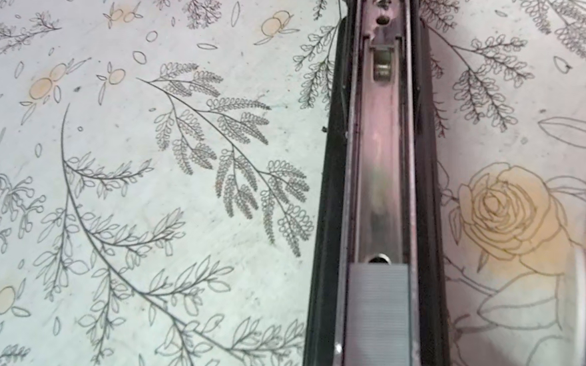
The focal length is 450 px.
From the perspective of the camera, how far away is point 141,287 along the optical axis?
0.16 metres

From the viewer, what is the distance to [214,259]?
5.99 inches

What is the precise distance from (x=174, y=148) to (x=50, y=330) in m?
0.07

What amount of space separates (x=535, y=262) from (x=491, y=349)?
0.02 m

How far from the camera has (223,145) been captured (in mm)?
171

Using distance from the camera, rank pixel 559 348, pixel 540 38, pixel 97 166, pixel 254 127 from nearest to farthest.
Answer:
1. pixel 559 348
2. pixel 540 38
3. pixel 254 127
4. pixel 97 166

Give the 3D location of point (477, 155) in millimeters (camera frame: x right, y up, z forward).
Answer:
(56, 8, 128)

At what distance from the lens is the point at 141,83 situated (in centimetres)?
20.3

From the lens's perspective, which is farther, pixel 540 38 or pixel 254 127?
pixel 254 127

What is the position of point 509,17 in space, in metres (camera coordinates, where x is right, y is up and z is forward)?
(0.076, 0.054, 0.142)

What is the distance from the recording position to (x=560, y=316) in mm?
104

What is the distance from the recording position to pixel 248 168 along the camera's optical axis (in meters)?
0.16

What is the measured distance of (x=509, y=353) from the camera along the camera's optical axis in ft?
0.35

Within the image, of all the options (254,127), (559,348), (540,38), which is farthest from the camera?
(254,127)

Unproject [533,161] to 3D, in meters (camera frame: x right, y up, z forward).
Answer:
(0.070, 0.006, 0.120)

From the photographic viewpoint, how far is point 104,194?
0.18 metres

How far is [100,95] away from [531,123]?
177mm

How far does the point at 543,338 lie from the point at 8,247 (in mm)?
187

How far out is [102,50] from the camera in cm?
22.4

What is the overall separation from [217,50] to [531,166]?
5.24 inches

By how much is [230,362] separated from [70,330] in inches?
2.36

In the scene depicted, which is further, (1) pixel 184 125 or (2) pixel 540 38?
(1) pixel 184 125
